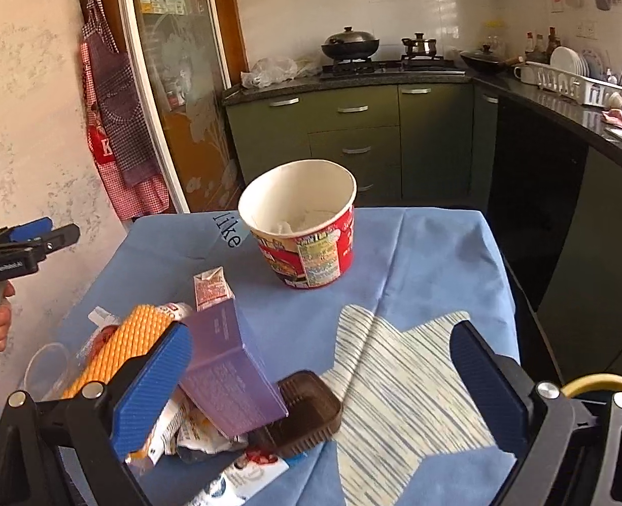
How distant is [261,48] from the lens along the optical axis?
166.1 centimetres

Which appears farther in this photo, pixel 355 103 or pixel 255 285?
pixel 355 103

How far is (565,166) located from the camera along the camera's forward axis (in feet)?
2.215

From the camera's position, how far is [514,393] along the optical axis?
0.210 feet

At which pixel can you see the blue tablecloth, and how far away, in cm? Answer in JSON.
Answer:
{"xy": [424, 260], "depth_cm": 38.0}

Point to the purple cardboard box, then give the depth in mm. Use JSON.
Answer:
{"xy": [227, 362], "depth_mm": 184}

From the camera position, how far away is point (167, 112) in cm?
100.1

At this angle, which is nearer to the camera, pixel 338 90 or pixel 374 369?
pixel 374 369

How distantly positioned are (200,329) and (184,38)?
4.518ft

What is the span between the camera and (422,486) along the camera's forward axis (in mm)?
182

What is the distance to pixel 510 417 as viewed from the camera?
6.3 centimetres

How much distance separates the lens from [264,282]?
1.323 feet

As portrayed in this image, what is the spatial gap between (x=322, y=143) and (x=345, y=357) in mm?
1401

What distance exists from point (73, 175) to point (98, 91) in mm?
323

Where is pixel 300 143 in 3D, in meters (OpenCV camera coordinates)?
(-0.056, -0.566, 1.541)

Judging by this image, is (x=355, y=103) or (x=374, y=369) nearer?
(x=374, y=369)

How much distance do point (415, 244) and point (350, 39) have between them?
4.662 feet

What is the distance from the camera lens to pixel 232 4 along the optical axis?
145.0cm

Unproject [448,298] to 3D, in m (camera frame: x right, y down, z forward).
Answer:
(0.157, 0.054, 0.331)
